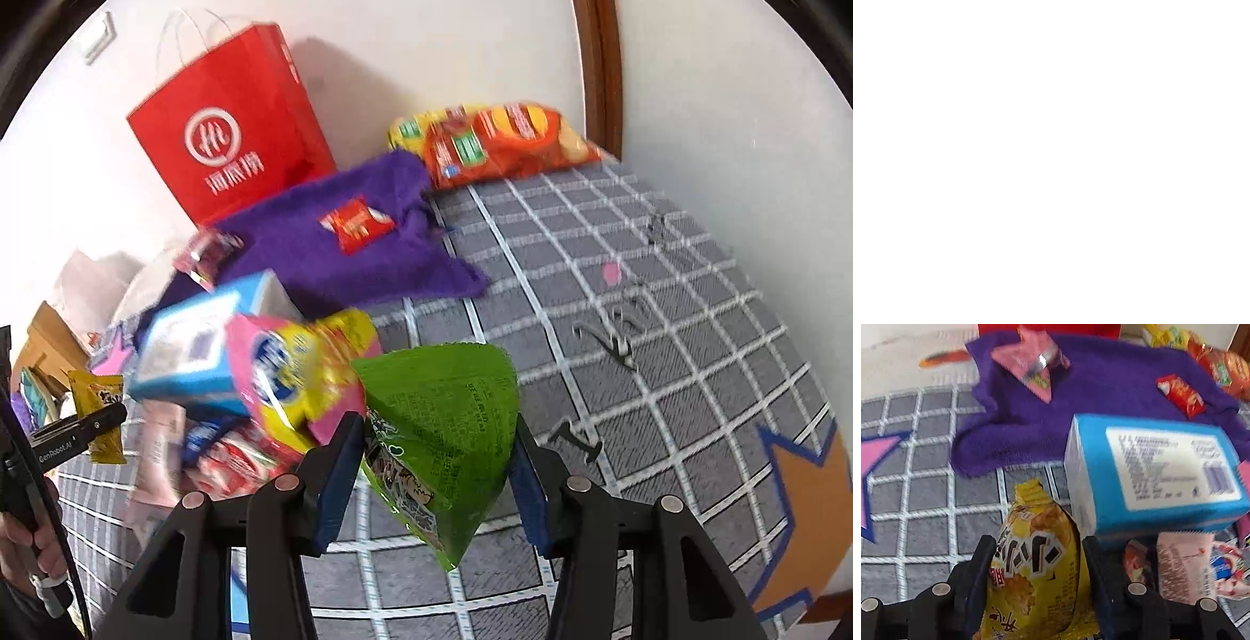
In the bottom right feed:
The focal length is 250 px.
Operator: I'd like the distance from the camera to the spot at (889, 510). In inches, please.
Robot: 6.8 inches.
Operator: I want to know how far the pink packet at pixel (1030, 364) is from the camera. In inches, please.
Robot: 9.6 inches.
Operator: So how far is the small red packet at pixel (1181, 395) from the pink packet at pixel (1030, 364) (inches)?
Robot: 8.1 inches.
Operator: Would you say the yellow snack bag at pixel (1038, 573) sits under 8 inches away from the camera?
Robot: Yes.
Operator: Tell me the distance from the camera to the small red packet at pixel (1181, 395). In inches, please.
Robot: 11.5 inches.
